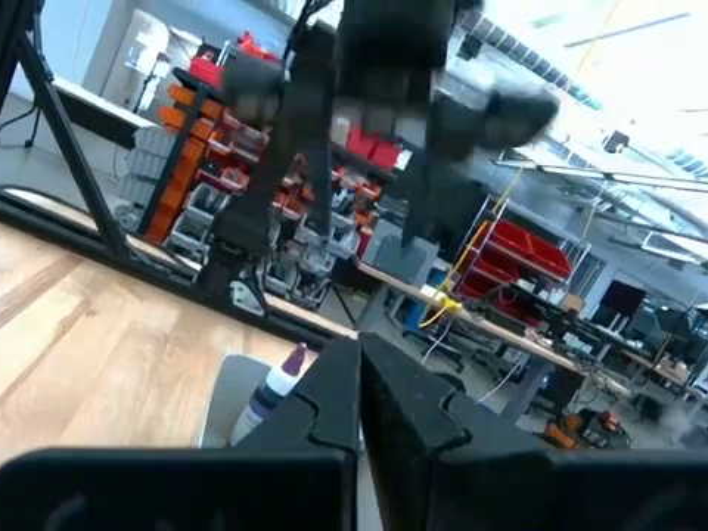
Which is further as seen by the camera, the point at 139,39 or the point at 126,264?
the point at 139,39

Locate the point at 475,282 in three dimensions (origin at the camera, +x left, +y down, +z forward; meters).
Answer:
(-0.950, 0.136, 3.865)

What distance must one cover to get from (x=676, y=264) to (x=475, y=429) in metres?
5.96

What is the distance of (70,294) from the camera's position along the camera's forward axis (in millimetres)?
507

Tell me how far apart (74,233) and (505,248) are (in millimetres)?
3561

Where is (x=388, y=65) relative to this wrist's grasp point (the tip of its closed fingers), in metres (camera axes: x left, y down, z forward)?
(-0.018, -0.127, 0.149)

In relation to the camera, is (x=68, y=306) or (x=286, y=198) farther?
(x=286, y=198)

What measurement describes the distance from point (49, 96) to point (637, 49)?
15.974 ft

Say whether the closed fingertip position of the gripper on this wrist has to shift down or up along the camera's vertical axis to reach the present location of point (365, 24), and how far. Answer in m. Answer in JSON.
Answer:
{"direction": "up", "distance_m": 0.145}

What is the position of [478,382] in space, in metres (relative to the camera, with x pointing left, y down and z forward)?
(-0.962, 0.917, 3.806)

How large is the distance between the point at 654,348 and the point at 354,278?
356.1 cm

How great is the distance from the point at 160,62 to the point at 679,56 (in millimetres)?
4491

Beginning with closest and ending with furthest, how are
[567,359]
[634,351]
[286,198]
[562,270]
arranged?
[286,198] < [567,359] < [562,270] < [634,351]

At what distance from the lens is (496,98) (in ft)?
0.86

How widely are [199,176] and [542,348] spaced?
210.7cm

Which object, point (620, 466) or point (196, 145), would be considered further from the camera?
point (196, 145)

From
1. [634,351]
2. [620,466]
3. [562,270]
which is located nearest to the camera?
[620,466]

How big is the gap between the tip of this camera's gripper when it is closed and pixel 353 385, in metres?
0.03

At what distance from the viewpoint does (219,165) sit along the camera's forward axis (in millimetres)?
2384

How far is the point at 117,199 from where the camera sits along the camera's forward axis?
259.8cm

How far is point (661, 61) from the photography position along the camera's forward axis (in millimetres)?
4249

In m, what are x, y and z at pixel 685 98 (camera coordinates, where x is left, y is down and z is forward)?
(-2.888, -1.468, 4.430)

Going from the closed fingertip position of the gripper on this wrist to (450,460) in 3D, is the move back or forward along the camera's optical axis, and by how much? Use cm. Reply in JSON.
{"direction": "back", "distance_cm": 5.3}

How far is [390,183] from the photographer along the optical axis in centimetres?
232.8

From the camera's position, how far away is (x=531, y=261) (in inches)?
153.42

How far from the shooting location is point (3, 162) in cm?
306.0

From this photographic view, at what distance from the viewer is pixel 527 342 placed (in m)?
2.72
